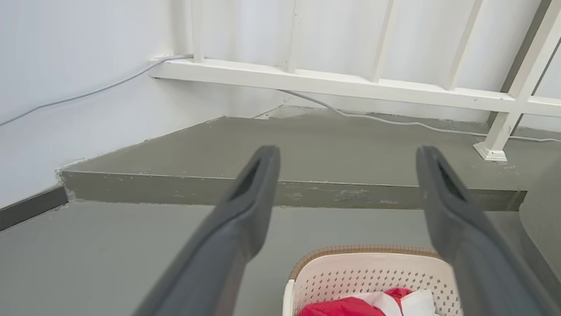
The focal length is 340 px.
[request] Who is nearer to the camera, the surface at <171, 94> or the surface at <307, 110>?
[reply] The surface at <171, 94>
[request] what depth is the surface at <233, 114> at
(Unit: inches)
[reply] About 37.5 inches
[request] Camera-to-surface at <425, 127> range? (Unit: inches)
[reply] About 38.2 inches
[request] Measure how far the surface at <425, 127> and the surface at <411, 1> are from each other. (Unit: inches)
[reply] About 14.5 inches
